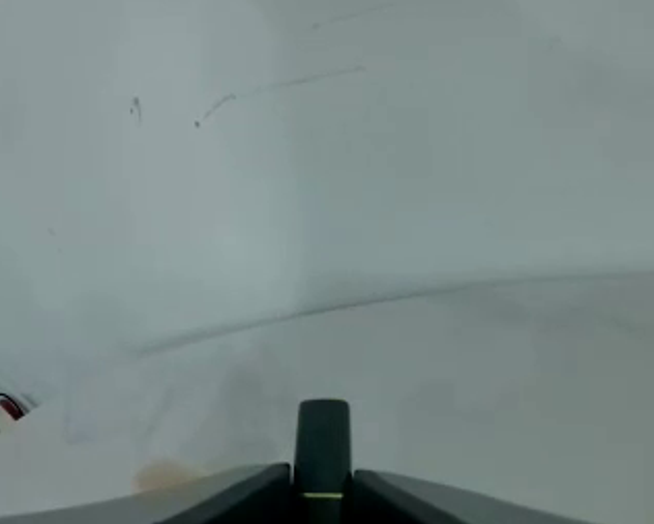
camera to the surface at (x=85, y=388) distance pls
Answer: Somewhere near 246 millimeters.
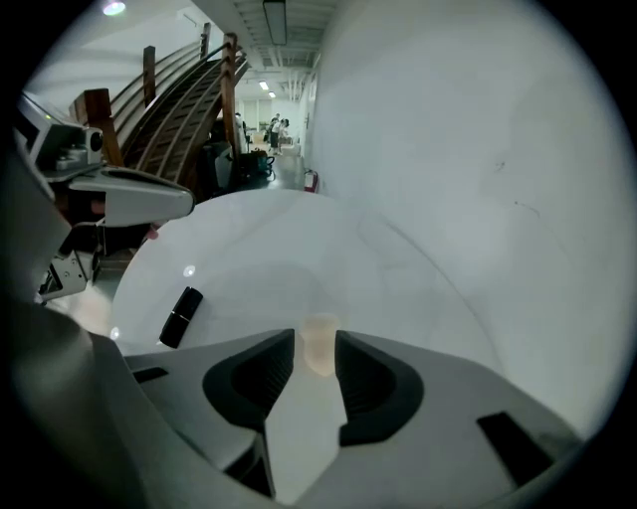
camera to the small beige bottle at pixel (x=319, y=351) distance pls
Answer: Somewhere near 144 millimeters.
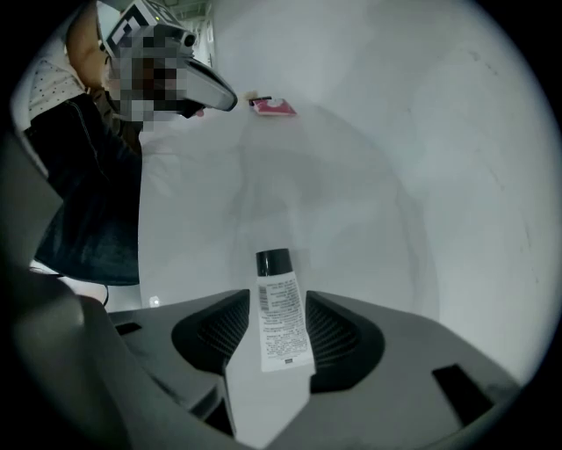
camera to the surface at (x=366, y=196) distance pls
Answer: Somewhere near 195 millimeters.
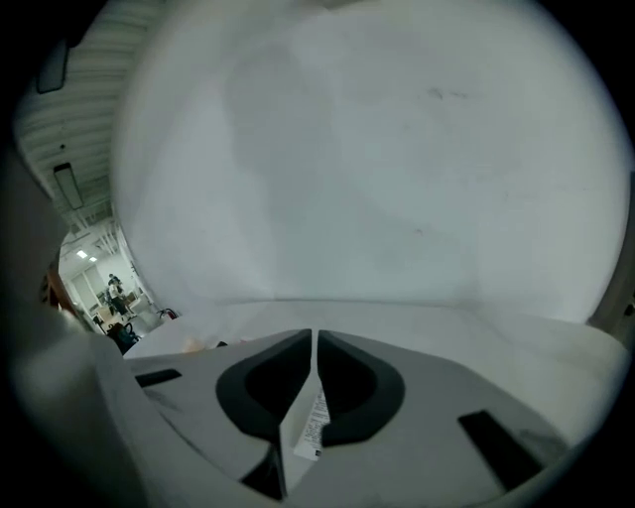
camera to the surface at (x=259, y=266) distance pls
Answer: Somewhere near 336 millimeters.
